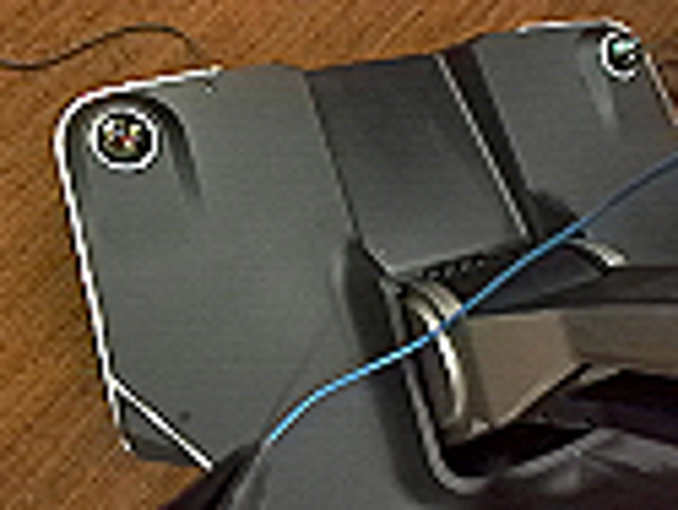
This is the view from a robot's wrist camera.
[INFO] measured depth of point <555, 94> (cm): 54
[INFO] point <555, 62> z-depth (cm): 55
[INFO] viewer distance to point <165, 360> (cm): 39
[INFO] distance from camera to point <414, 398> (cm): 38
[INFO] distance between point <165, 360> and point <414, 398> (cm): 20
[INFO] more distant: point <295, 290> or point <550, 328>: point <295, 290>
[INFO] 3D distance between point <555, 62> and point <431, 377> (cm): 40
